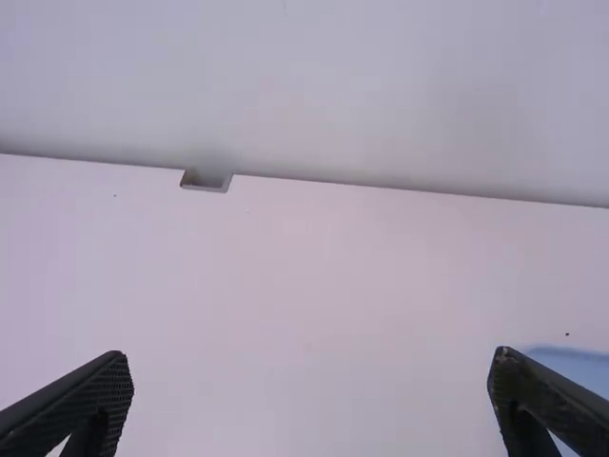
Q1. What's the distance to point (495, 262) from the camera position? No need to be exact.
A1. about 40 cm

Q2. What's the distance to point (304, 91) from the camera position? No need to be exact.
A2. about 39 cm

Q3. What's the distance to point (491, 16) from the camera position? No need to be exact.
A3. about 30 cm

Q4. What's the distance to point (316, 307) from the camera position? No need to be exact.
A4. about 38 cm

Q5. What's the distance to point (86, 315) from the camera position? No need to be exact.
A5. about 39 cm

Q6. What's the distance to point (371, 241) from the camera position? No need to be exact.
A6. about 43 cm

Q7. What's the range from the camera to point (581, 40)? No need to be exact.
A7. about 30 cm

